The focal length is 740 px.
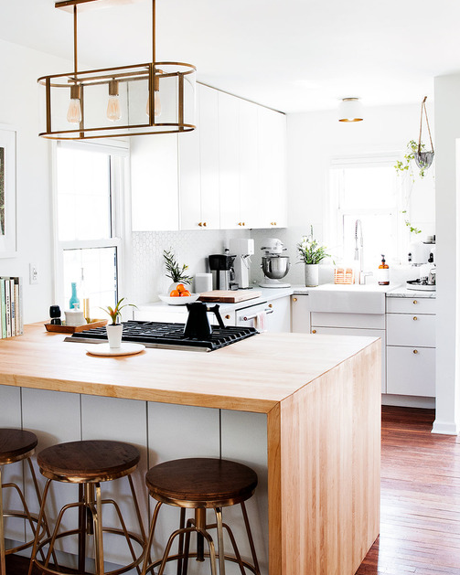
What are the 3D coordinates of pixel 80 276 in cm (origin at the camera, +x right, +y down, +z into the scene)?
(-94, -7, 462)

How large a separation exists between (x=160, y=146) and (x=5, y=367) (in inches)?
95.3

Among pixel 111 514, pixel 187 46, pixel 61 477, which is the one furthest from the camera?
pixel 187 46

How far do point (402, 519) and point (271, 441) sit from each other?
1.78 meters

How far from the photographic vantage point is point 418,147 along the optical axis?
6121 mm

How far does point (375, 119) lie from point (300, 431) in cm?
479

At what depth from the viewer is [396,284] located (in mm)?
6636

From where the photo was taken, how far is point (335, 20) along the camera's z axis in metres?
3.74

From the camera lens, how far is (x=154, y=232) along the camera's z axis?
5.45 m

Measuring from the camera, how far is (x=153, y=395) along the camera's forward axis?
97.8 inches

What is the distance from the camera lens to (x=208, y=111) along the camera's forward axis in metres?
5.29

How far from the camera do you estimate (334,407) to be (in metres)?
2.85

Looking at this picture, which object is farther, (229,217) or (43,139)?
(229,217)

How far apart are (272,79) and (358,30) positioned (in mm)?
1318

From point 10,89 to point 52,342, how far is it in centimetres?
143

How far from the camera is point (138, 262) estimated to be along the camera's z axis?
5250 mm

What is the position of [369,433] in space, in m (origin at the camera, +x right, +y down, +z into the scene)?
(0.63, 0.66, 3.39)

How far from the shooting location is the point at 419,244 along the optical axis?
6463 mm

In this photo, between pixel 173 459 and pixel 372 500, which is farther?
pixel 372 500

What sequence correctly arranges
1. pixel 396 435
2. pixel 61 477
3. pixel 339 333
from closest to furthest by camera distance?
pixel 61 477 → pixel 396 435 → pixel 339 333

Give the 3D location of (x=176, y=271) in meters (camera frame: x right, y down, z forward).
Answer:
(-0.41, -0.12, 5.66)

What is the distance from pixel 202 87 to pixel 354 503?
10.5 feet

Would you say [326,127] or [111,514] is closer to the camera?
[111,514]
